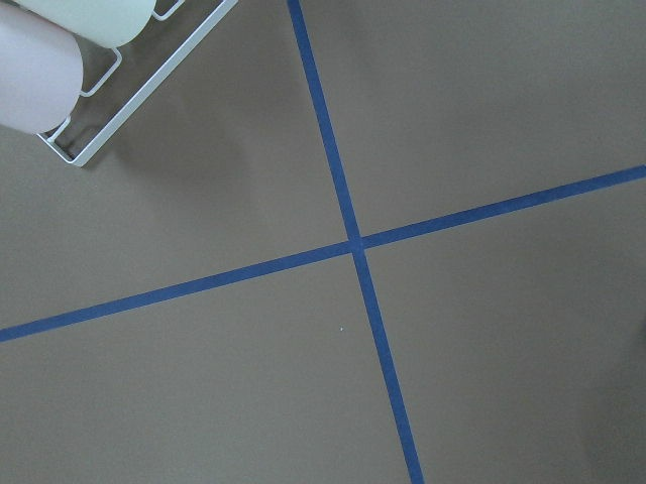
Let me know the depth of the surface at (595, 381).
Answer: 36.3 cm
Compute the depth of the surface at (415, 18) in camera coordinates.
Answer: 37.9 cm
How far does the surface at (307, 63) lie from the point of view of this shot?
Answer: 38.4 cm
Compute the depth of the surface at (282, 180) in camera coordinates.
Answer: 38.3 cm
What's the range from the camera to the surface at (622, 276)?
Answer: 36.4 cm
